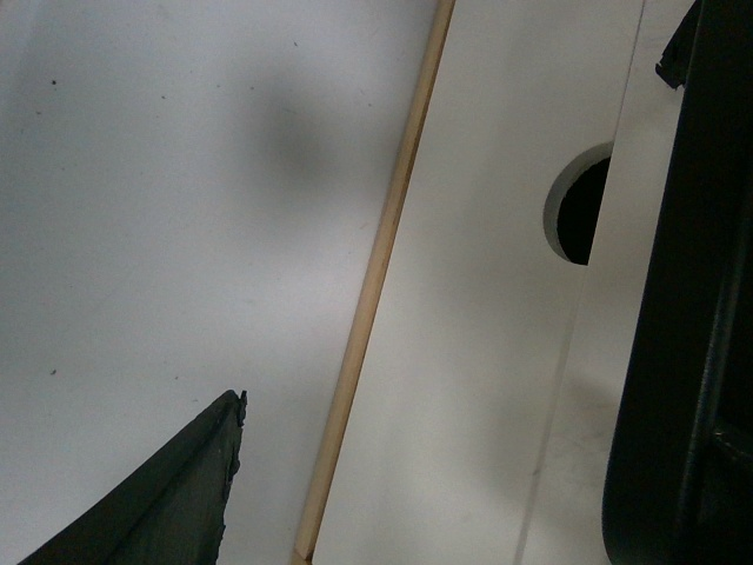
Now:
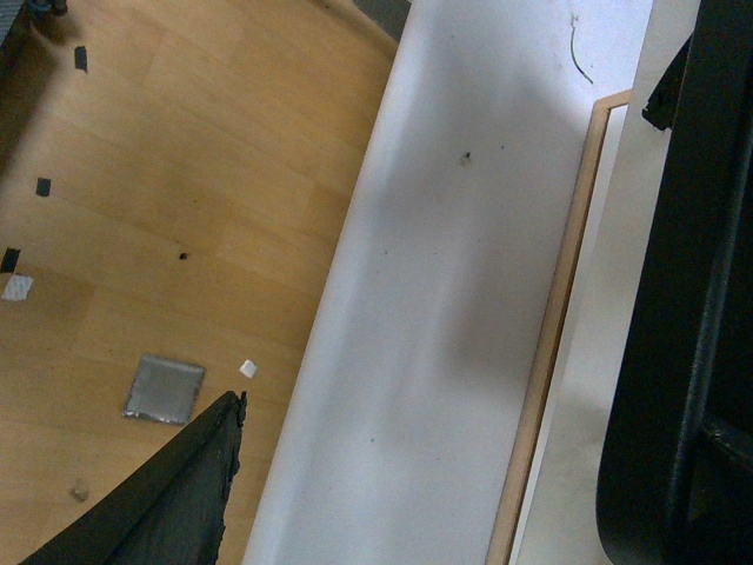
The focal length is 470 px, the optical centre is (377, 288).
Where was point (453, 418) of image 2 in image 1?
[245, 334]
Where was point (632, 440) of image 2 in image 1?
on the gripper
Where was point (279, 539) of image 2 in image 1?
out of view
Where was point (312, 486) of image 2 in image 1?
out of view
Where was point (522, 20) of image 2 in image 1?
out of view
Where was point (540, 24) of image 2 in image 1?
out of view
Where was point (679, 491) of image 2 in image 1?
on the gripper
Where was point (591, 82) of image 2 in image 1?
out of view
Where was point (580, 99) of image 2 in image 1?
out of view
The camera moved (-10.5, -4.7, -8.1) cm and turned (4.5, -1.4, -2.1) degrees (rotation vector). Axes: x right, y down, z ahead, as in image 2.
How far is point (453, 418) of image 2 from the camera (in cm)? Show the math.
Match in image 1: (245, 334)
Lens distortion: small
Without the rotation = (245, 334) rotated by (-4.5, 1.4, 2.1) degrees = (254, 366)
Parallax in x = 254 − 453 = -199 px
Pixels from centre = 254 − 377 = -123 px
Depth = (focal length × move right − pixels from centre × move ahead) ÷ parallax = (470 × (-10.5) − (-123) × (-8.1)) ÷ (-199) = (-4935 − 996.3) ÷ (-199) = -5931.3 ÷ (-199) = 29.8 cm
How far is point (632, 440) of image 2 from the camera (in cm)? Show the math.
Match in image 1: it moves with the camera, so can't triangulate
Depth ≈ 8.6 cm
